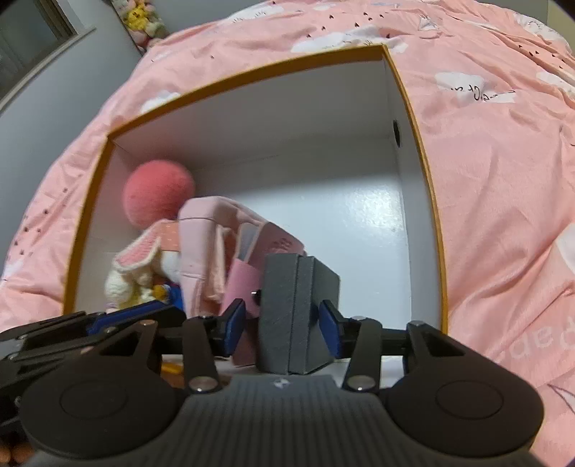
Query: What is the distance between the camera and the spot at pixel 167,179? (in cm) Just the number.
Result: 24.9
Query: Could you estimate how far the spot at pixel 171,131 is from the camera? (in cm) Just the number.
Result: 24.1
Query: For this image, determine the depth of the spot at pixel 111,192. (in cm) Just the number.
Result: 24.2
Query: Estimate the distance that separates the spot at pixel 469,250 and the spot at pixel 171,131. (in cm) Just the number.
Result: 28.9
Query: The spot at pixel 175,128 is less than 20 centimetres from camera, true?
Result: No
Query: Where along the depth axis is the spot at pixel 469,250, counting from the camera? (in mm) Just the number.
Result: 161
